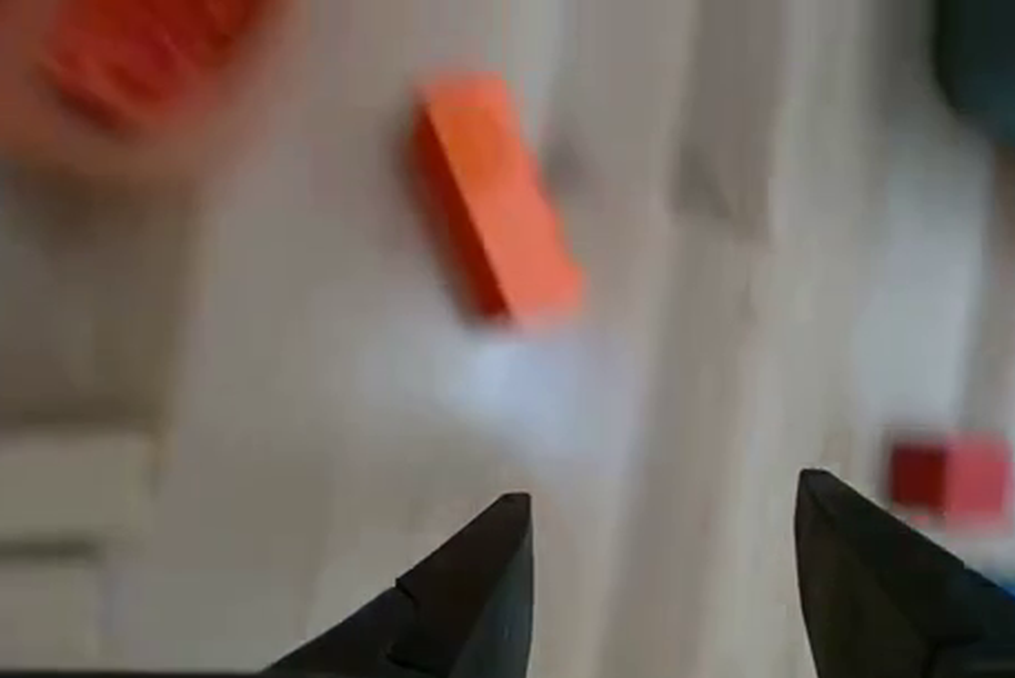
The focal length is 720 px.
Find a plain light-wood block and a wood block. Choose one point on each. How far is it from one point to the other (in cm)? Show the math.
Plain light-wood block: pixel (14, 487), depth ≈ 16.6 cm
Wood block: pixel (478, 174), depth ≈ 18.2 cm
Difference in the image plane ≈ 13.1 cm
Depth difference = 18.2 - 16.6 = 1.6 cm
Distance = sqrt(difference in the image plane^2 + depth difference^2) = sqrt(13.1^2 + 1.6^2) = 13.2 cm
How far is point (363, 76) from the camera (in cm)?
20.2
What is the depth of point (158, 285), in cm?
18.7
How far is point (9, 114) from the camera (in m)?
0.172
